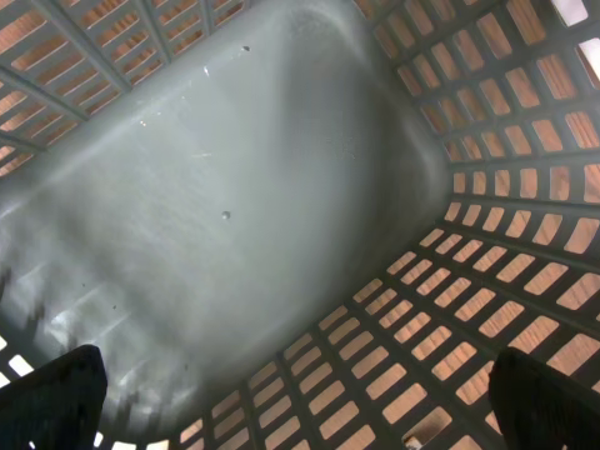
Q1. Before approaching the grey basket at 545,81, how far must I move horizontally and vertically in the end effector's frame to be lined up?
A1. Right by 14.6 cm, then up by 4.4 cm

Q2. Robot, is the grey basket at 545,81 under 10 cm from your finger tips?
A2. No

